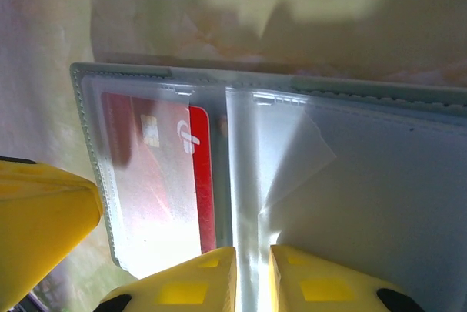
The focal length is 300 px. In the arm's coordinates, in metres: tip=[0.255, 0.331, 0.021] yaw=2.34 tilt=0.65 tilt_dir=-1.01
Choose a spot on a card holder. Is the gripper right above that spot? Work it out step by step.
Card holder: pixel (365, 175)
Spot straight below the gripper: (260, 254)
Offset right in the image ≈ 0.028 m
Offset up in the image ≈ 0.034 m
Image right, in the arm's axes = (cos(yaw), sin(yaw)) = (cos(2.34), sin(2.34)) = (-0.696, 0.718)
Image up, in the arm's axes = (-sin(yaw), cos(yaw)) = (-0.718, -0.696)
Move = offset right × image right + offset up × image up = 0.028 × (-0.696, 0.718) + 0.034 × (-0.718, -0.696) = (-0.044, -0.004) m
Target = tip + move = (0.255, 0.331) + (-0.044, -0.004) = (0.211, 0.327) m
Length of the move = √((-0.044)² + (-0.004)²) = 0.044 m
Lined up (within 0.02 m)? 0.044 ≥ 0.02, so no
